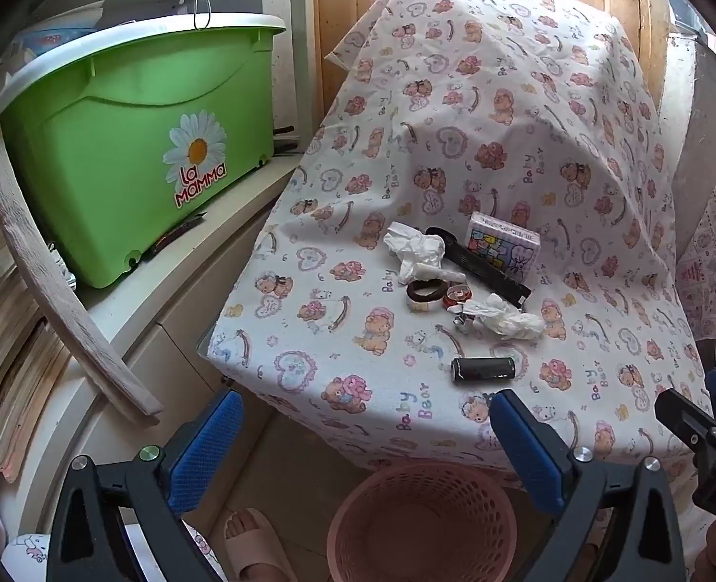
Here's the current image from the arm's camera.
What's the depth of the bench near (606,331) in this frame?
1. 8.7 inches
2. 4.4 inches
1
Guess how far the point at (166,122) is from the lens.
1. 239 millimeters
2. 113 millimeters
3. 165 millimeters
1
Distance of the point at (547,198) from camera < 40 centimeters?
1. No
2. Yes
2
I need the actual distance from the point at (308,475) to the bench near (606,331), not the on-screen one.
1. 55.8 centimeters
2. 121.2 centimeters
1
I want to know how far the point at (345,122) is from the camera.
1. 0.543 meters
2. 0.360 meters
2
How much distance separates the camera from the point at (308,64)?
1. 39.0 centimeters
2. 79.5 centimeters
1
